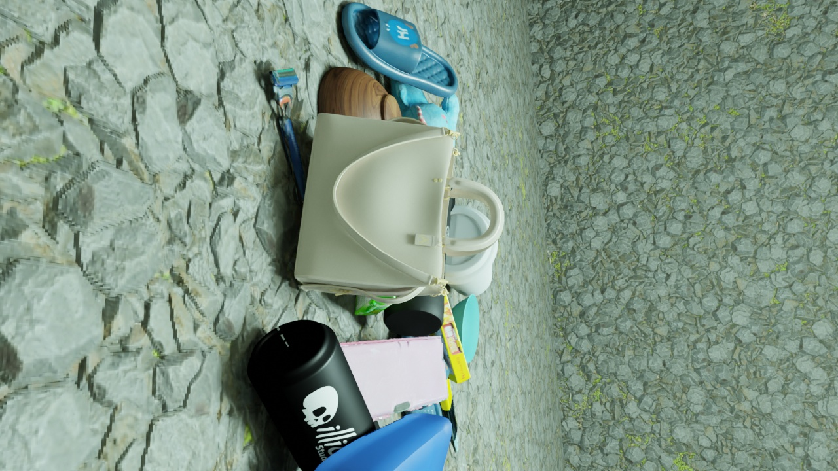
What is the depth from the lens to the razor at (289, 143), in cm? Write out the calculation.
Edges: (281, 69), (302, 201)
True span across the view ≈ 13.5 cm
Span in the image = √((302 − 281)² + (201 − 69)²) = 134 px
Focal length ≈ 600 px
Distance from the camera = focal length × true span ÷ span in the image = 600 × 13.5 ÷ 134 = 60.4 cm
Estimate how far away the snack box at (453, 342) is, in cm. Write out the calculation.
Edges: (443, 291), (463, 382)
True span across the view ≈ 14.3 cm
Span in the image = √((463 − 443)² + (382 − 291)²) = 93 px
Distance from the camera = focal length × true span ÷ span in the image = 600 × 14.3 ÷ 93 = 92.3 cm
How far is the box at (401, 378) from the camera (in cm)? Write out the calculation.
Edges: (353, 376), (447, 376)
True span across the view ≈ 11.3 cm
Span in the image = 447 − 353 = 94 px
Distance from the camera = focal length × true span ÷ span in the image = 600 × 11.3 ÷ 94 = 72.1 cm
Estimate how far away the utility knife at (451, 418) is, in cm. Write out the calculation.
Edges: (447, 379), (453, 452)
True span across the view ≈ 12.6 cm
Span in the image = √((453 − 447)² + (452 − 379)²) = 73 px
Distance from the camera = focal length × true span ÷ span in the image = 600 × 12.6 ÷ 73 = 103.6 cm
